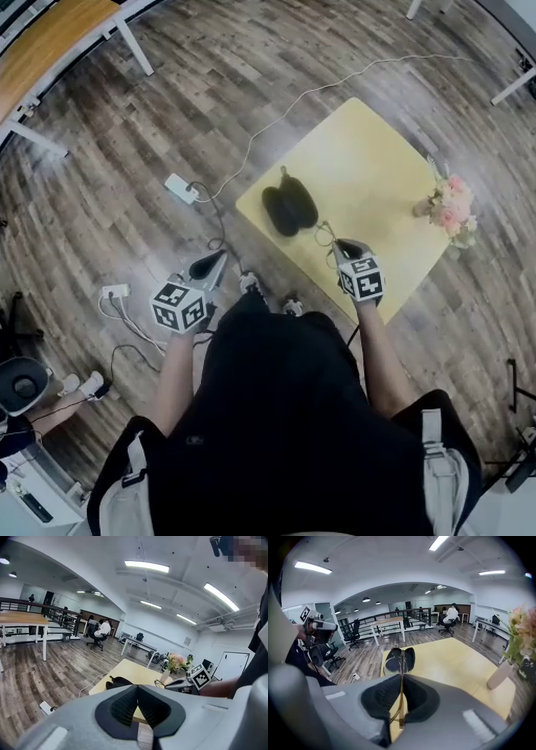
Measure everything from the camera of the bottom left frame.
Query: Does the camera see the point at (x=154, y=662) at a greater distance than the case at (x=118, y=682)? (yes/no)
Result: Yes
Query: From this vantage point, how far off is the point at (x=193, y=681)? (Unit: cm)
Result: 21 centimeters
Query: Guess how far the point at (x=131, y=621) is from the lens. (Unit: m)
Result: 5.69 meters
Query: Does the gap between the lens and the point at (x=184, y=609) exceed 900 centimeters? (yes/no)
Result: No
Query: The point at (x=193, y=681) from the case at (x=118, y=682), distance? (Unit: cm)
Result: 39 centimeters
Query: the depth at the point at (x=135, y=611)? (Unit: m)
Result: 5.61 meters
